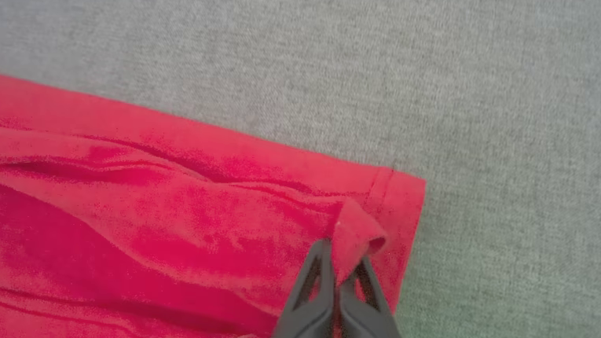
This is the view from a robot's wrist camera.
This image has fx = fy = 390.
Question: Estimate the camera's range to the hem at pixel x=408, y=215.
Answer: around 0.136 metres

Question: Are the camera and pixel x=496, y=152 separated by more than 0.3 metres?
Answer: no

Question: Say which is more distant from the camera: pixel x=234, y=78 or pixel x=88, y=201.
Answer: pixel x=234, y=78

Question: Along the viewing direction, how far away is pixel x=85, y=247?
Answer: around 0.142 metres

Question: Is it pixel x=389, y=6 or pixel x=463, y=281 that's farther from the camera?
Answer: pixel x=389, y=6

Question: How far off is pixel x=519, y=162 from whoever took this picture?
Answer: around 0.146 metres

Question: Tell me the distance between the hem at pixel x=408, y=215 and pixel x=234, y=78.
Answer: around 0.096 metres

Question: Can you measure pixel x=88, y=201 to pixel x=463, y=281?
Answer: around 0.136 metres

